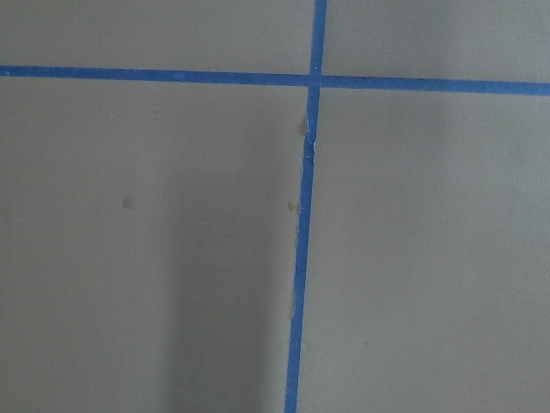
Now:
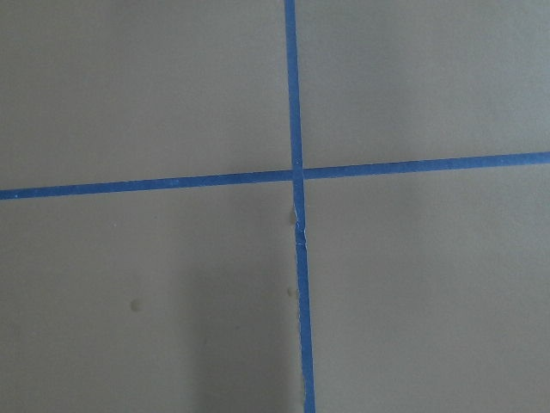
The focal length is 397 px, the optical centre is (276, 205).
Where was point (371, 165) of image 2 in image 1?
[397, 79]
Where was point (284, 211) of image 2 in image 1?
[295, 119]
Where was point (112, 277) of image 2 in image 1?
[105, 170]
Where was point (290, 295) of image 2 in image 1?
[290, 209]
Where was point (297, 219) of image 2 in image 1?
[308, 130]
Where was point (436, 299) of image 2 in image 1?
[444, 230]
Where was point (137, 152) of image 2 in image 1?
[141, 38]
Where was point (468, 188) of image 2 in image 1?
[499, 115]
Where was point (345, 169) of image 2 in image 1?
[368, 80]
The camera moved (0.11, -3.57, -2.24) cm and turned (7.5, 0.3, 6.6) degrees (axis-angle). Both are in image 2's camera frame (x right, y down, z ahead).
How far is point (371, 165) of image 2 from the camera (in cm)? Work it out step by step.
In image 1: (397, 79)
Lens distortion: small
Corrected for the turn = (397, 79) rotated by (-7.5, -0.3, -6.6) degrees = (379, 122)
Shift in y = 122 - 165 = -43 px
Pixels from centre = 122 - 205 = -83 px
Depth = (focal length * move down - pixels from centre * move ahead) / shift = (397 * (-3.57) - (-83) * (-2.24)) / (-43) = (-1417.29 - 185.92) / (-43) = -1603.21 / (-43) = 37.3 cm
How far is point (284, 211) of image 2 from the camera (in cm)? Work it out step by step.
In image 1: (295, 119)
Lens distortion: small
Corrected for the turn = (295, 119) rotated by (-7.5, -0.3, -6.6) degrees = (286, 171)
Shift in y = 171 - 211 = -40 px
Pixels from centre = 171 - 205 = -34 px
Depth = (focal length * move down - pixels from centre * move ahead) / shift = (397 * (-3.57) - (-34) * (-2.24)) / (-40) = (-1417.29 - 76.16) / (-40) = -1493.45 / (-40) = 37.3 cm
